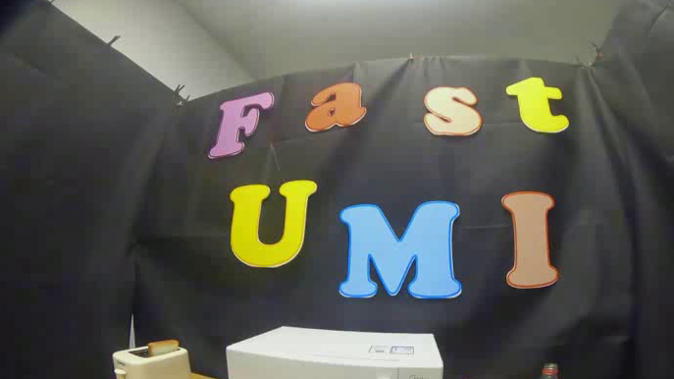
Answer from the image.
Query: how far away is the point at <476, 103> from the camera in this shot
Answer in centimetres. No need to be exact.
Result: 99 centimetres
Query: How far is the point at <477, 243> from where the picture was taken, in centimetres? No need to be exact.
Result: 78 centimetres
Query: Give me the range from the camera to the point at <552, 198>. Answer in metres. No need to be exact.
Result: 0.76 metres
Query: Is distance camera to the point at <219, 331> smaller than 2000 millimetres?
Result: yes
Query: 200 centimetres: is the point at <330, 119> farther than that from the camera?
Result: no
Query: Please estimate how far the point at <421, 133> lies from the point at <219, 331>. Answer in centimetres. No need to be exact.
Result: 98 centimetres
